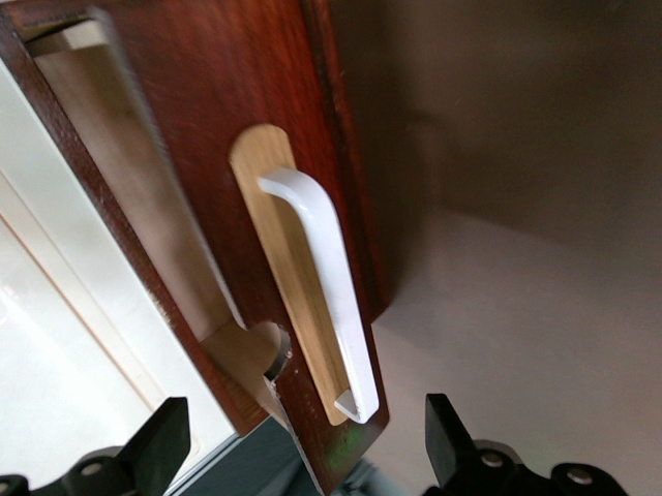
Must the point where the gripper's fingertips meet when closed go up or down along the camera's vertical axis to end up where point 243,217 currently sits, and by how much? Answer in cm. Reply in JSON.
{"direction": "up", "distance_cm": 6.9}

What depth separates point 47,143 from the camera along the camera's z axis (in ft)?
0.711

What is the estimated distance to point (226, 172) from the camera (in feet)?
0.546

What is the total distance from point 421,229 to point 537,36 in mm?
177

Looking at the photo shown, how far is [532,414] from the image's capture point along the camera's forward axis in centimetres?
37.4

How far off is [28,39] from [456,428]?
25.8 cm

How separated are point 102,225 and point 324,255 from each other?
15.6 centimetres

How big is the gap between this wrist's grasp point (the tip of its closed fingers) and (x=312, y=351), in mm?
72

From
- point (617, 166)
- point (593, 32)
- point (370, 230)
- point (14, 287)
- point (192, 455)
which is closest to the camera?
point (593, 32)

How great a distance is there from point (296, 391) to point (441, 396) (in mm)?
122

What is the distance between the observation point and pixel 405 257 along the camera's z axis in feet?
1.295

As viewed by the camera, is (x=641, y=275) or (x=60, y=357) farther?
(x=60, y=357)

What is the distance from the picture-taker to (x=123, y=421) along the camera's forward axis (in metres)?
0.294

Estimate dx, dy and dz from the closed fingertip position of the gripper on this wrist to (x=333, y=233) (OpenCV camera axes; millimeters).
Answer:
(12, -61, 11)

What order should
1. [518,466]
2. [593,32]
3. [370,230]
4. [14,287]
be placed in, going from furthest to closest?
[370,230] → [14,287] → [593,32] → [518,466]

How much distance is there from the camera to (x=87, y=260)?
9.74 inches

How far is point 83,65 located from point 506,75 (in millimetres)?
233

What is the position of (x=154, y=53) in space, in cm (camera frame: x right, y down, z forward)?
(-6.1, -6.9, 13.6)

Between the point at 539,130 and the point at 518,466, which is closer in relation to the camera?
the point at 518,466

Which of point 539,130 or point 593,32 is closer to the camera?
point 593,32

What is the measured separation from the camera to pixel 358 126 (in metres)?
0.343

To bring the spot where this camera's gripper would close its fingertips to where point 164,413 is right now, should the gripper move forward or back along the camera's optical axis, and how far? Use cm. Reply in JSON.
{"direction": "back", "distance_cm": 3.3}

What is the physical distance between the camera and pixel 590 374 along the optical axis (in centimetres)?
29.5

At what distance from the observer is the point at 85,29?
8.29 inches

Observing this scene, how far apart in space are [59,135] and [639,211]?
315mm

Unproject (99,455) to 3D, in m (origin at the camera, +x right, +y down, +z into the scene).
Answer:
(-0.063, 0.055, 0.108)

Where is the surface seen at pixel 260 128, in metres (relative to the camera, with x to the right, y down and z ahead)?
(-0.031, -0.053, 0.169)
